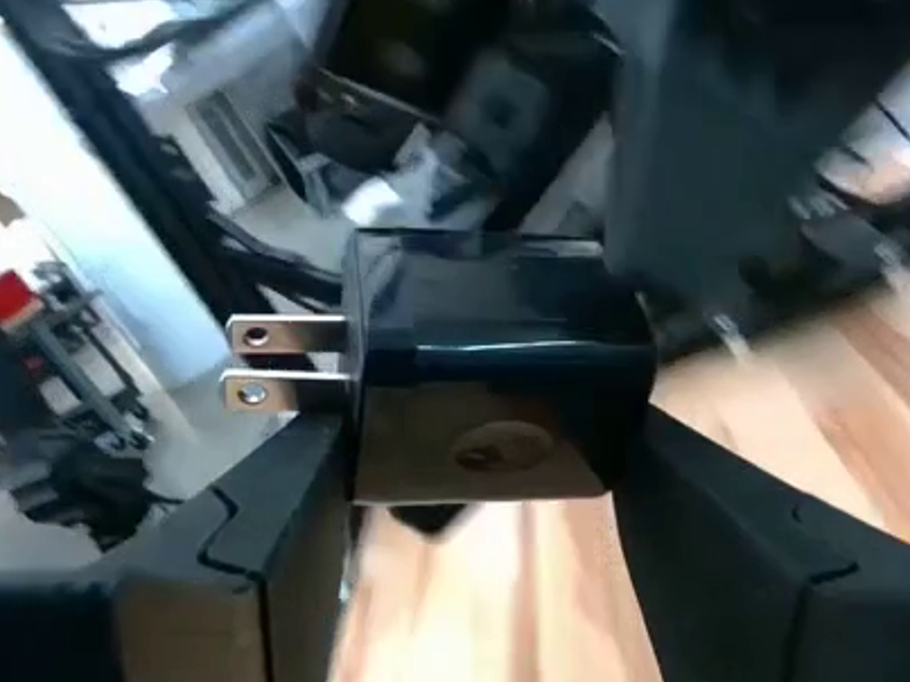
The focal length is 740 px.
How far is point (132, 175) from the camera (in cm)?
52.3
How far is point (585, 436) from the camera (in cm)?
9.5
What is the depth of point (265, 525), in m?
0.07
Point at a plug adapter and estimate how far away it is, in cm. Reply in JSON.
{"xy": [491, 382], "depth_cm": 8.8}
